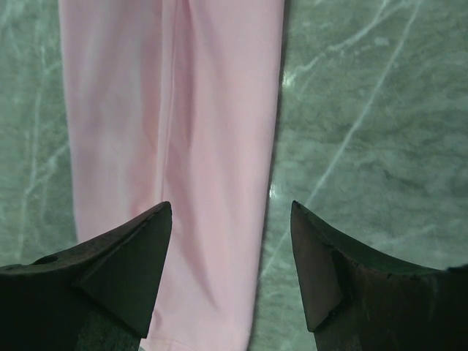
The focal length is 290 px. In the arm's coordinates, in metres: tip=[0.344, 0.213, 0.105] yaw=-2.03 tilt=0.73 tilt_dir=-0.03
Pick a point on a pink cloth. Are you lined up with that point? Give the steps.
Pink cloth: pixel (171, 80)
Spot straight below the gripper: (274, 173)
Offset right in the image ≈ -0.090 m
Offset up in the image ≈ 0.075 m
Image right, in the arm's axes = (cos(yaw), sin(yaw)) = (cos(-2.03), sin(-2.03)) = (-0.443, -0.896)
Image up, in the arm's axes = (-sin(yaw), cos(yaw)) = (0.896, -0.443)
Move = offset right * image right + offset up * image up = -0.090 * (-0.443, -0.896) + 0.075 * (0.896, -0.443) = (0.107, 0.047) m
Target = tip + move = (0.344, 0.213) + (0.107, 0.047) = (0.451, 0.260) m
Distance to move = sqrt(0.107^2 + 0.047^2) = 0.117 m
Lined up (within 0.02 m)? 0.117 >= 0.02, so no
